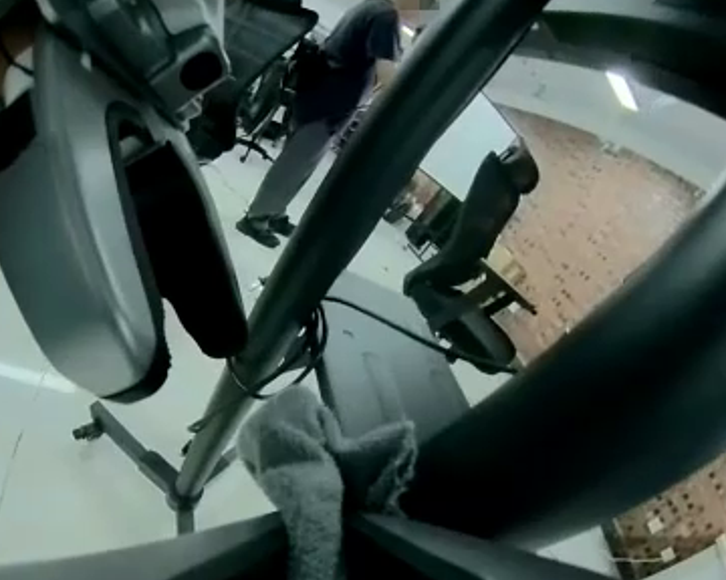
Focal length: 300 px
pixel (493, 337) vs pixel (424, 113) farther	Pixel (493, 337)
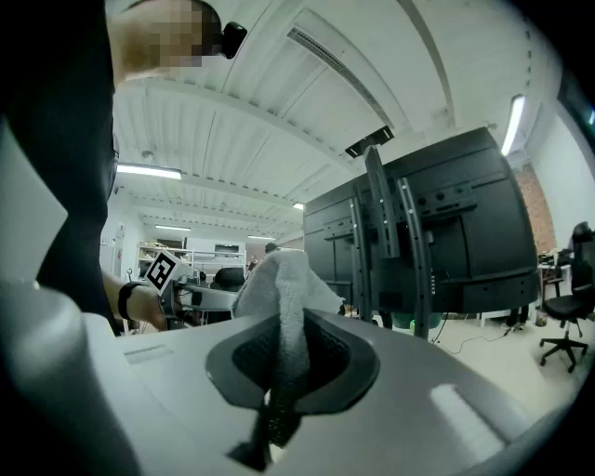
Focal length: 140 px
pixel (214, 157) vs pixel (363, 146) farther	Pixel (214, 157)
